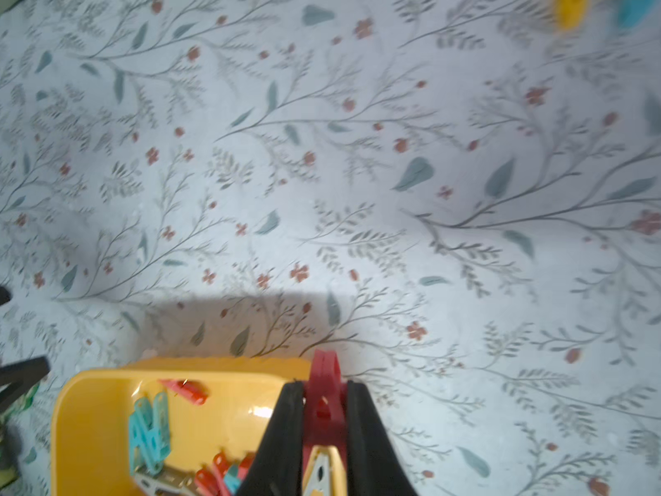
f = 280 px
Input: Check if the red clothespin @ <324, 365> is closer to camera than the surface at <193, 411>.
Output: Yes
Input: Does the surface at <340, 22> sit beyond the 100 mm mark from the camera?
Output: Yes
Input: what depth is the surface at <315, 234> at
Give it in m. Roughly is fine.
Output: Around 0.24 m
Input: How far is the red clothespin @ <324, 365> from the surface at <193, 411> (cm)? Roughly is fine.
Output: Around 23 cm
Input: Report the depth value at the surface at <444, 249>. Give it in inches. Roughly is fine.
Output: Around 9 in
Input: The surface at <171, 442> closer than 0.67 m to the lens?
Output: Yes
